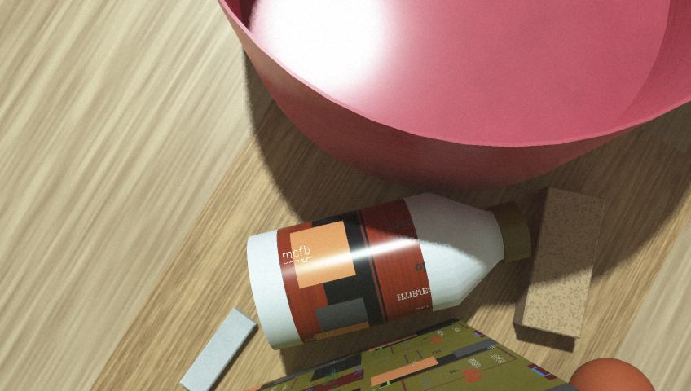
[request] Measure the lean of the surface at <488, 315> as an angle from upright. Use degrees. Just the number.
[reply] 90
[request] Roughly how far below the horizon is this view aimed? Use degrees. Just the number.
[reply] 83
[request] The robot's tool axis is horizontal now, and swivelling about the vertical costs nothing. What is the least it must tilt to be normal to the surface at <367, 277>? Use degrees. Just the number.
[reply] 81
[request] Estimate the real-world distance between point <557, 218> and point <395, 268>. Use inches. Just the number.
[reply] 4.0
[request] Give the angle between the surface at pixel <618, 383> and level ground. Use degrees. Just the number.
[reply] 37
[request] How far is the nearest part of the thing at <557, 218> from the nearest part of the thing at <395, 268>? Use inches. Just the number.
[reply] 0.3
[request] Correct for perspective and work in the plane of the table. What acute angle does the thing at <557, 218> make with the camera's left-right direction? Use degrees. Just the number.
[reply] 77
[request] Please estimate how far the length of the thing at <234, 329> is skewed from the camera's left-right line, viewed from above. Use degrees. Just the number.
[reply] 54
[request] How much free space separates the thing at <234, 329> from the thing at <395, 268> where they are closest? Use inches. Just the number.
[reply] 0.5
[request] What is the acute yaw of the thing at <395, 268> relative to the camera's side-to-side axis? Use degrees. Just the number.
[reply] 14
